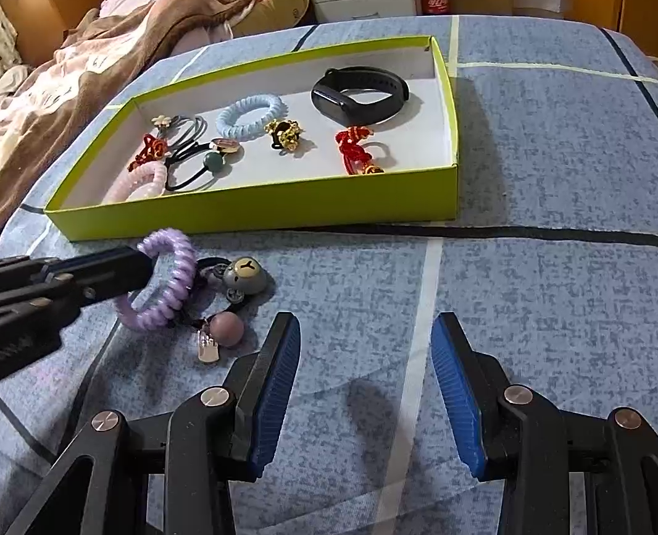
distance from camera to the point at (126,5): 1392 mm.
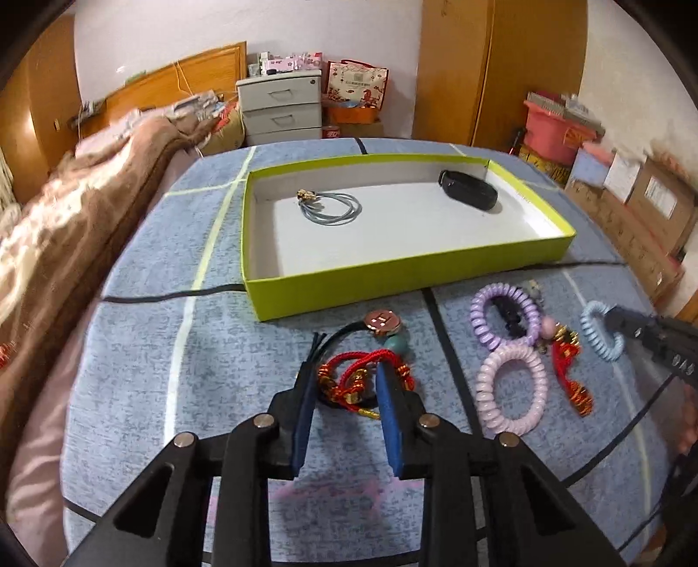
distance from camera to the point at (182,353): 137 mm.
